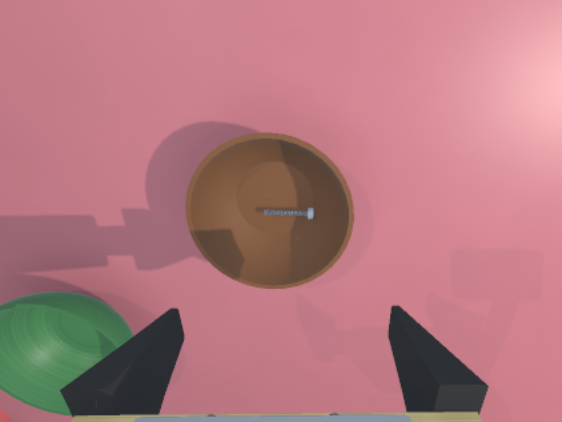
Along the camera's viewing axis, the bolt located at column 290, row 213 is 23 centimetres out.
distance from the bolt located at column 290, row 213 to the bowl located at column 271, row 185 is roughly 2 centimetres
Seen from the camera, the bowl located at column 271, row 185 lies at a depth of 23 centimetres.
